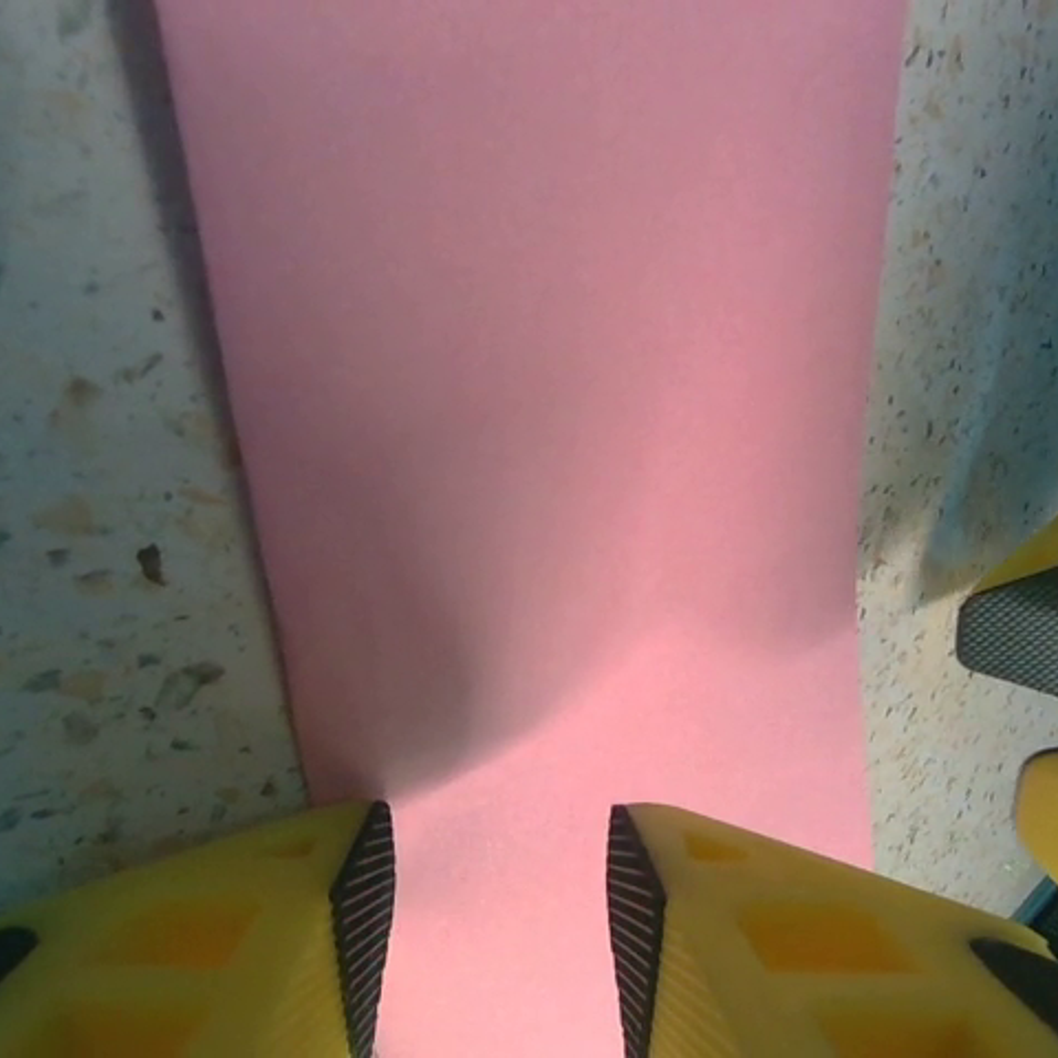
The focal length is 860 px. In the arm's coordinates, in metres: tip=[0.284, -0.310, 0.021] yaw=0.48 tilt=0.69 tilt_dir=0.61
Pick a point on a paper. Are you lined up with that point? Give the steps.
Paper: at (532, 397)
Spot straight below the gripper: (447, 798)
Offset right in the picture ~ 0.011 m
Offset up in the picture ~ 0.046 m
Picture right, in the arm's axes = (cos(yaw), sin(yaw)) = (cos(0.48), sin(0.48)) = (0.887, 0.462)
Picture up, in the arm's axes = (-sin(yaw), cos(yaw)) = (-0.462, 0.887)
Move = offset right * picture right + offset up * picture up = 0.011 * (0.887, 0.462) + 0.046 * (-0.462, 0.887) = (-0.011, 0.046) m
Target = tip + move = (0.284, -0.310) + (-0.011, 0.046) = (0.273, -0.264) m
Distance to move = sqrt((-0.011)**2 + 0.046**2) = 0.047 m
Lined up (within 0.02 m)? 0.047 >= 0.02, so no
